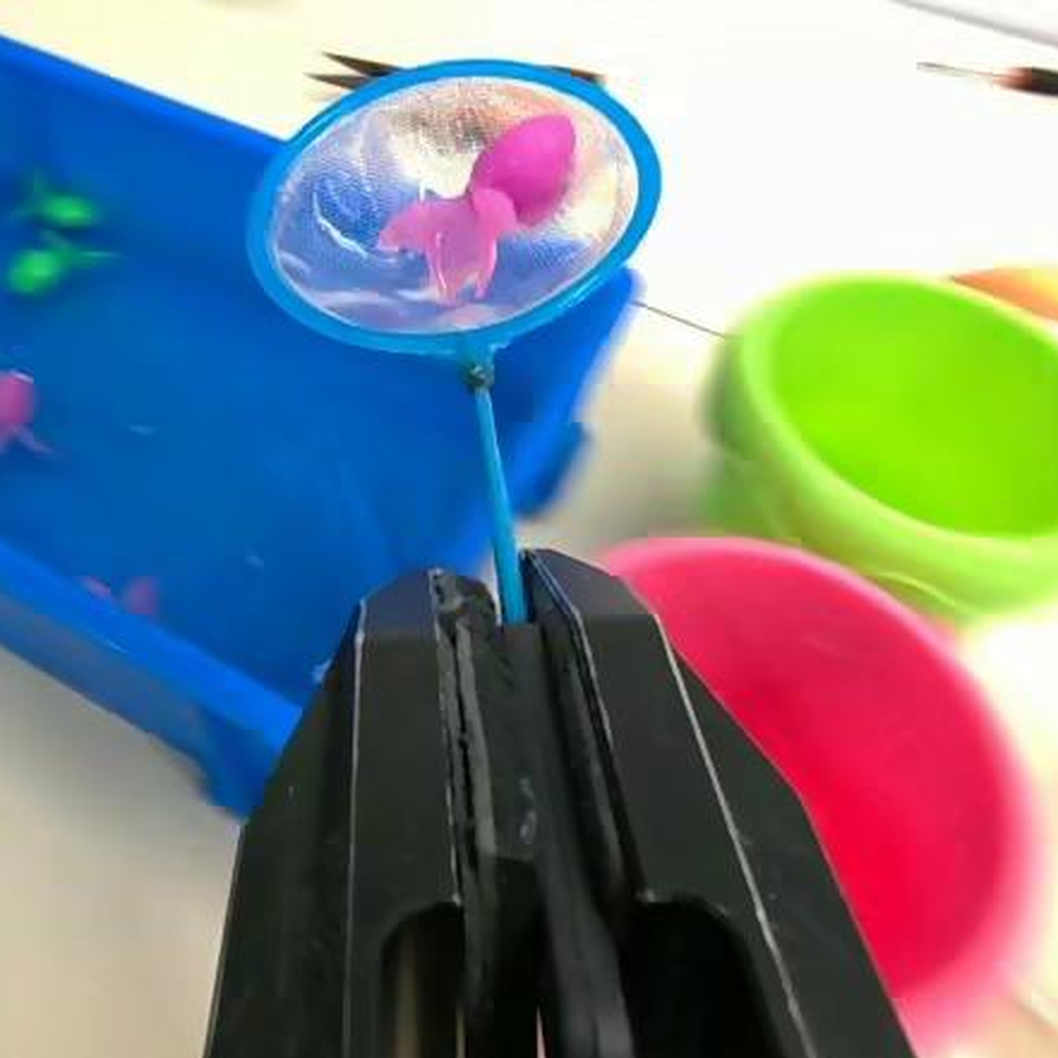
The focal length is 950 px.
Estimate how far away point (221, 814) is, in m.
0.27
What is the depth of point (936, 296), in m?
0.28
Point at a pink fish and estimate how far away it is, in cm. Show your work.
Position in the image: (521, 176)
Endpoints: (430, 264), (562, 115)
Span in pixels = sqrt((562 - 430)^2 + (264 - 115)^2) = 199 px
Actual span ≈ 3.7 cm
Distance from the camera = focal length * actual span / span in pixels = 950 * 3.7 / 199 = 17.7 cm
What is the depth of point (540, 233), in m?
0.18
